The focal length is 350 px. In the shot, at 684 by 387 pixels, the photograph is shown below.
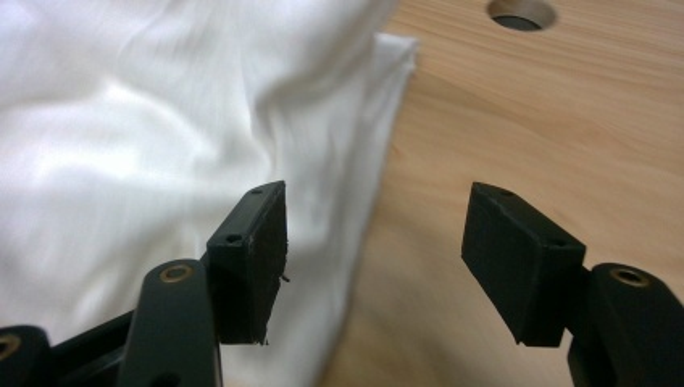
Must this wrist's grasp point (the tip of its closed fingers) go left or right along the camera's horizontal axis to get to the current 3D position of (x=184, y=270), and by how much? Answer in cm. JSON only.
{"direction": "left", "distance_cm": 4.0}

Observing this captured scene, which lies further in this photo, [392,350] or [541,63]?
[541,63]

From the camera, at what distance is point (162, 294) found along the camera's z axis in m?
0.063

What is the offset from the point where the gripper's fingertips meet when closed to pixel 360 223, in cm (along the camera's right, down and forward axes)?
(0.0, 0.7, 5.1)

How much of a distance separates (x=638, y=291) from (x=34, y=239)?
0.726ft

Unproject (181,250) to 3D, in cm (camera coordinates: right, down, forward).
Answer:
(-7.4, 2.7, 16.1)

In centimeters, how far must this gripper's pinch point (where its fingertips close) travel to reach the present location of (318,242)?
5.0

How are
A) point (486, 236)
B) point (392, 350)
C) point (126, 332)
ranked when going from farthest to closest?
point (392, 350) > point (486, 236) > point (126, 332)

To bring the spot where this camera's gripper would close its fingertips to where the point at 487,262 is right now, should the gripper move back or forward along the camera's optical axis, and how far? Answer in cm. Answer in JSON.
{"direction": "back", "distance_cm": 2.4}

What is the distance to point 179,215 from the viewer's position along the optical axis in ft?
0.550

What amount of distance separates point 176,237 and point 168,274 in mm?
103

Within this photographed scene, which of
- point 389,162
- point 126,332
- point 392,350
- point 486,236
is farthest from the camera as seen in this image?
point 389,162

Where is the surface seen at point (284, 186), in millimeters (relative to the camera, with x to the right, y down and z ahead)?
(-17, -2, 106)

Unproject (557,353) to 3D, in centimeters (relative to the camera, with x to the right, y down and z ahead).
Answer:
(8.1, 6.0, 13.0)

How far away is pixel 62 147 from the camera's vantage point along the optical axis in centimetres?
19.4

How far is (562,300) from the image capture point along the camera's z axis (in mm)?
71

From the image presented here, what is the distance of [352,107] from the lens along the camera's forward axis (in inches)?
7.59

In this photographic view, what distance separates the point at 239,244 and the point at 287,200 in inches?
3.72

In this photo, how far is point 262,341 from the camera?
79mm

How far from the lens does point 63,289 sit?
0.496 feet

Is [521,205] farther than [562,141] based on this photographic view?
No

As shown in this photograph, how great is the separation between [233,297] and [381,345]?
82 millimetres

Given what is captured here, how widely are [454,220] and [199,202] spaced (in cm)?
12.2

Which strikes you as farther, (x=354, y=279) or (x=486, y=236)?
(x=354, y=279)

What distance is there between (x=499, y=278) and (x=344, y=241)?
83 millimetres

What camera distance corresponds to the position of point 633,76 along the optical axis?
0.215 meters

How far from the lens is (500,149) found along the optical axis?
187 millimetres
